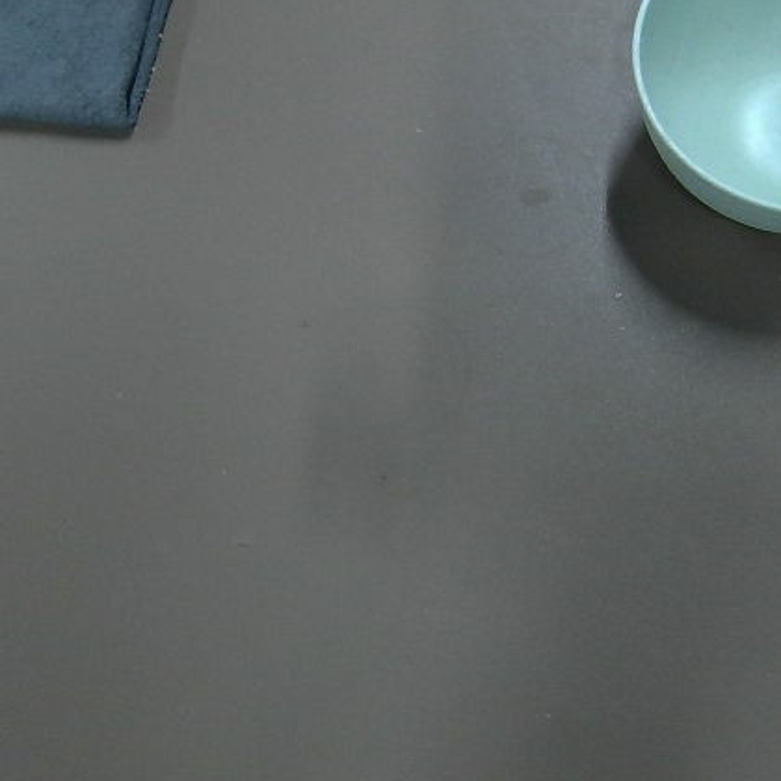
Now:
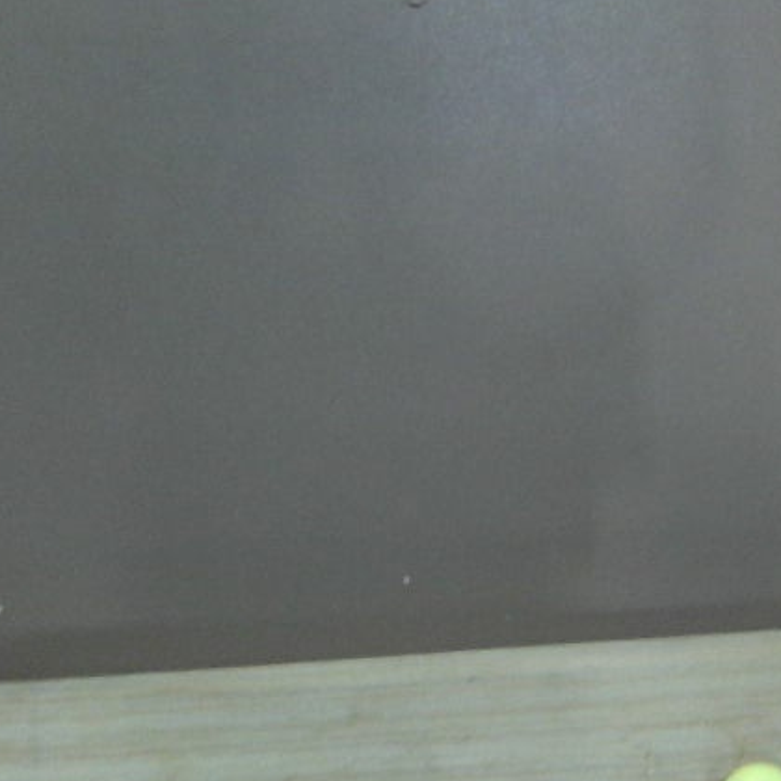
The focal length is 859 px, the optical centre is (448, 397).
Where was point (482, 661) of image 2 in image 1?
out of view
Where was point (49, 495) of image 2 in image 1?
out of view
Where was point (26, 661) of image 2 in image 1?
out of view
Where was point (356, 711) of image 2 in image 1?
out of view
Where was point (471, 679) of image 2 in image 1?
out of view
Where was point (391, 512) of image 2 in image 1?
out of view
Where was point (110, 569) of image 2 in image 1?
out of view
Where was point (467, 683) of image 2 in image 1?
out of view
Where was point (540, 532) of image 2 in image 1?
out of view
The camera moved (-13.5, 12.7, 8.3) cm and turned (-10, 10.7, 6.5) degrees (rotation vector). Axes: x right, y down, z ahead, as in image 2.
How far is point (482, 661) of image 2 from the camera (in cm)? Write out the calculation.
In image 1: out of view, so can't triangulate
Estimated depth: about 22.5 cm
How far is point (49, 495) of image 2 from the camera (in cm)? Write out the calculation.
In image 1: out of view, so can't triangulate
Estimated depth: about 23.9 cm
